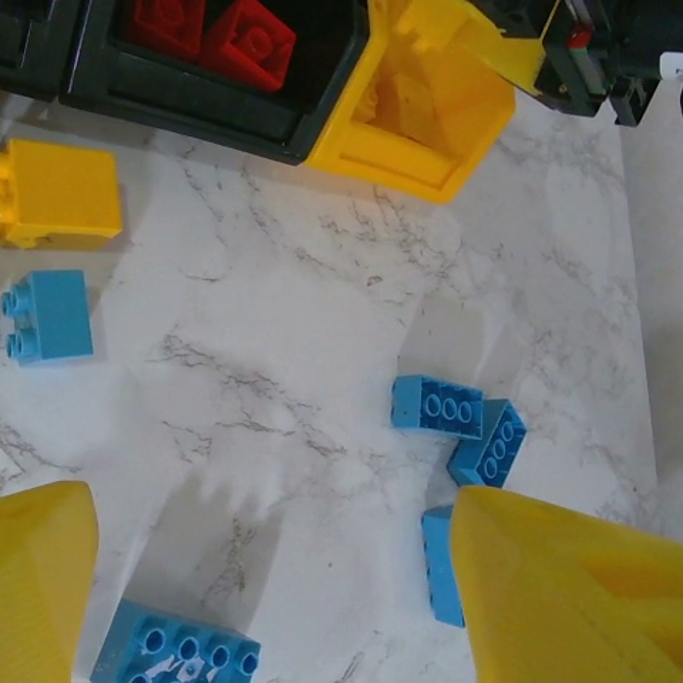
- From the camera's view, if a tape measure were pulled out from the gripper to reach the small blue brick at (151, 646), which way would it extend, right or left?
- left
- Pulling the small blue brick at (151, 646) to centre it in the picture: is the leading edge its left or right side?
- right
